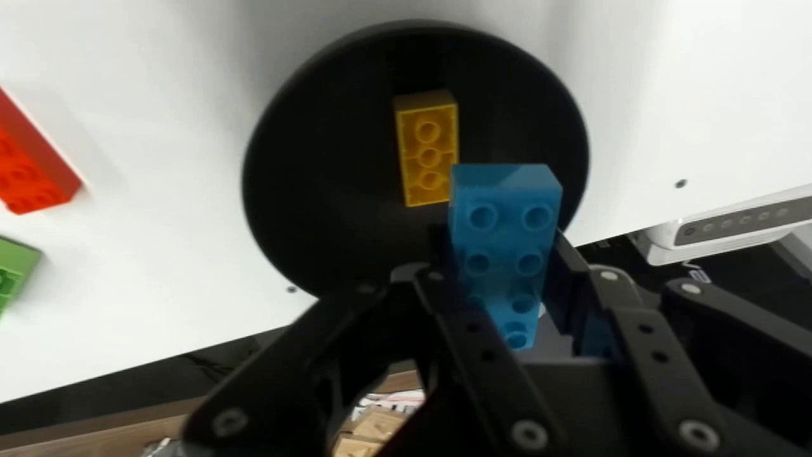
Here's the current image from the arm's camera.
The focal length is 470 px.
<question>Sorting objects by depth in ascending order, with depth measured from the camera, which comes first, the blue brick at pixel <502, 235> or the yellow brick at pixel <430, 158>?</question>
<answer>the blue brick</answer>
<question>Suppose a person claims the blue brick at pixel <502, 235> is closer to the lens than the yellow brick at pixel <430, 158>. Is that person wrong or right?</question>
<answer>right</answer>
